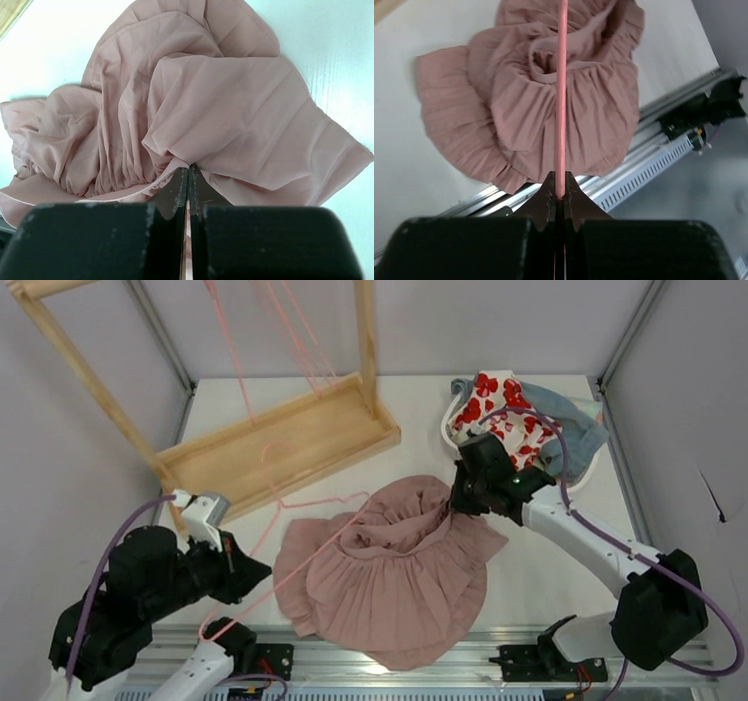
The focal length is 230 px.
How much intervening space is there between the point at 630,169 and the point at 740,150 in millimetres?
428

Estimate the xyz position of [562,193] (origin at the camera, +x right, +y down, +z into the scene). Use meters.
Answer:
(0.001, 0.023, 0.097)

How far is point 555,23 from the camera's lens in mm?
418

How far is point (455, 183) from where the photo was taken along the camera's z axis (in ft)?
1.20

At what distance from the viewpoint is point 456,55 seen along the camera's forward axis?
390 mm

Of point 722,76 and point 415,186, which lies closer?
point 415,186

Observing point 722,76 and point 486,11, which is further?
point 722,76

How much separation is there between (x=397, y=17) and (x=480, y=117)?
7.84 inches

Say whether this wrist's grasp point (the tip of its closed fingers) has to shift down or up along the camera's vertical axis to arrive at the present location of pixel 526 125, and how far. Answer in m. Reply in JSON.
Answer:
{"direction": "up", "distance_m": 0.040}

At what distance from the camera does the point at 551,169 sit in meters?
0.41

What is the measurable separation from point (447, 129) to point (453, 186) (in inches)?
3.61

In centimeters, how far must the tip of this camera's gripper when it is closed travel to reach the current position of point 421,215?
11.6

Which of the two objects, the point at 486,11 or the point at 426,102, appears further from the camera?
the point at 486,11

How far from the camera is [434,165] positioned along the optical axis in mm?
357

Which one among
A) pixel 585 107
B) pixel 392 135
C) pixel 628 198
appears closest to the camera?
pixel 392 135

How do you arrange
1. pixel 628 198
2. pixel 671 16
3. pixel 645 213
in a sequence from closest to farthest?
pixel 645 213 → pixel 628 198 → pixel 671 16

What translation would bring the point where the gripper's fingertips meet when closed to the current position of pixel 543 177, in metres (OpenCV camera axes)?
(-0.028, 0.049, 0.251)

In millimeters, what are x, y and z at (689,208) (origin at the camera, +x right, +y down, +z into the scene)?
(324, 173, 570)

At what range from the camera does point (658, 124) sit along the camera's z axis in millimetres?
566

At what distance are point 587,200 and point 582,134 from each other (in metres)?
0.34

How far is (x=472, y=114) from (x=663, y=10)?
23.01 inches

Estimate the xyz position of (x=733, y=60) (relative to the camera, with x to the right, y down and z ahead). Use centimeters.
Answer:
(55.4, -25.0, 72.6)

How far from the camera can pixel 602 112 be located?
44.9cm

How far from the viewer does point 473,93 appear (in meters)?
0.39

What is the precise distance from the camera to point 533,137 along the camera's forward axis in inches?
14.70

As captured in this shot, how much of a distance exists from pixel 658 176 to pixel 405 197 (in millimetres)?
505

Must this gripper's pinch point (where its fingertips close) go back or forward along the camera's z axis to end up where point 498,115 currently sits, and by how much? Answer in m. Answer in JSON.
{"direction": "forward", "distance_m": 0.192}
